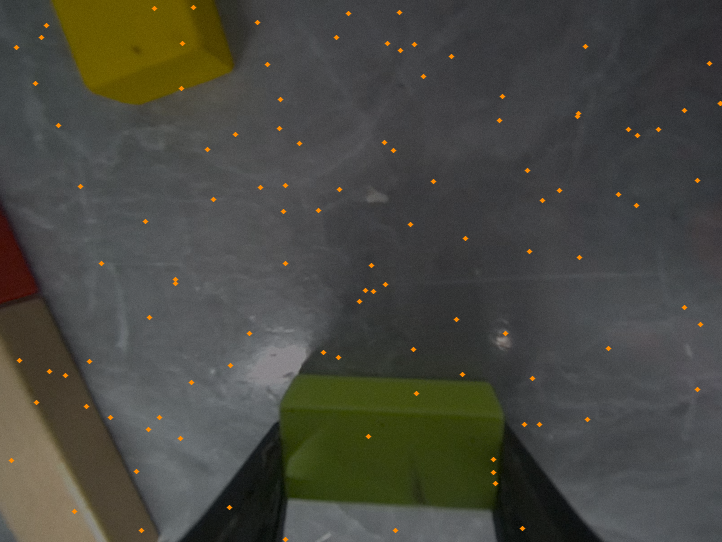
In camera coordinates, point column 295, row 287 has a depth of 9 cm.
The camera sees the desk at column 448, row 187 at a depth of 8 cm.
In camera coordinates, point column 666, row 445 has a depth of 9 cm.
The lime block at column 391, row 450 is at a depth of 8 cm.
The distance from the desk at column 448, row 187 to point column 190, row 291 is 8 cm.
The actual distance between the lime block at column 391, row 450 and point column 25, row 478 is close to 11 cm.
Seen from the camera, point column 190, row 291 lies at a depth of 9 cm.
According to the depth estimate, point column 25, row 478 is 10 cm from the camera.
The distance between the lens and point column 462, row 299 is 9 cm.
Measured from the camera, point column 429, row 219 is 8 cm away.
